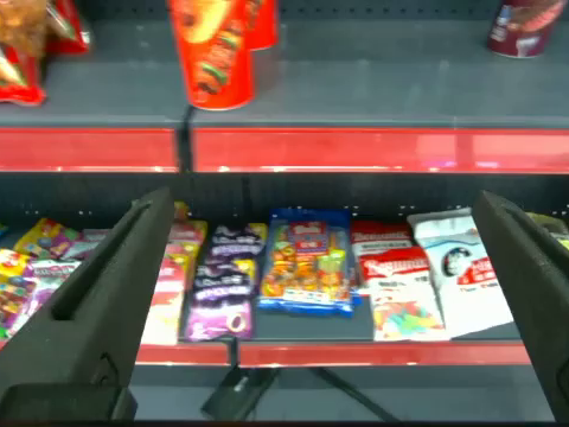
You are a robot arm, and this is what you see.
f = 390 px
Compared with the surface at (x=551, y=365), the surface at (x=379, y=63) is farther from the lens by 351mm.
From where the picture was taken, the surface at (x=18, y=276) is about 697mm away.
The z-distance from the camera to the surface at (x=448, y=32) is 512mm.
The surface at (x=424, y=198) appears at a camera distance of 778mm.
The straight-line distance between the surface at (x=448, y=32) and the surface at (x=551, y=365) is 528mm.
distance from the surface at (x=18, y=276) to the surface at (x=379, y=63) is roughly 691mm
